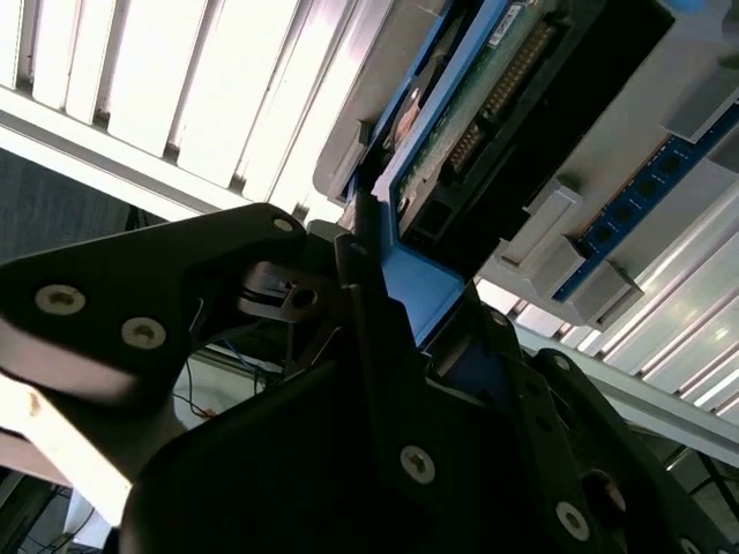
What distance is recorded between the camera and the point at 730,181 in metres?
0.251

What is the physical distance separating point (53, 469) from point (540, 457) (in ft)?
0.258

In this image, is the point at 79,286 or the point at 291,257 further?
the point at 291,257

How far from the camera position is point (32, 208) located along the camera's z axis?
1.102 m

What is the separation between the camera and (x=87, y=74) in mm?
231

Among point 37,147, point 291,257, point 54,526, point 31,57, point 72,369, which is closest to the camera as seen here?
point 72,369

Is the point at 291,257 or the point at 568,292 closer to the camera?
the point at 291,257

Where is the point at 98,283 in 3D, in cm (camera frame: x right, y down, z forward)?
(-4.2, 0.1, 7.1)

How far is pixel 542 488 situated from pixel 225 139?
0.233 meters

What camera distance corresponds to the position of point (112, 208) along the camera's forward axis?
43.16 inches

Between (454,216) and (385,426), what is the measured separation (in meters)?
0.058

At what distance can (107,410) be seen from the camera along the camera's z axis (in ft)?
0.210

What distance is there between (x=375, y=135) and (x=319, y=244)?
128mm

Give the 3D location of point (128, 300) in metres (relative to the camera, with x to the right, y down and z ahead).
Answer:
(-0.037, 0.004, 0.071)

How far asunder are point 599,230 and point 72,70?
0.295m

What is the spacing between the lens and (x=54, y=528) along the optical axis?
5.241 ft

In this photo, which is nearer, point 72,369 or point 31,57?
point 72,369

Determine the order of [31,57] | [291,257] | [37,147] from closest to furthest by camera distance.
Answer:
[291,257] < [31,57] < [37,147]

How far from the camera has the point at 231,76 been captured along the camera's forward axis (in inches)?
9.11

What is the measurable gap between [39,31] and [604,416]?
28.7 centimetres

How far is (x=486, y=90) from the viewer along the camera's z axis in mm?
105

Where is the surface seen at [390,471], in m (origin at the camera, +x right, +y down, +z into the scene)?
(0.003, 0.027, 0.062)

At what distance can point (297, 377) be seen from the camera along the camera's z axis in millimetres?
79
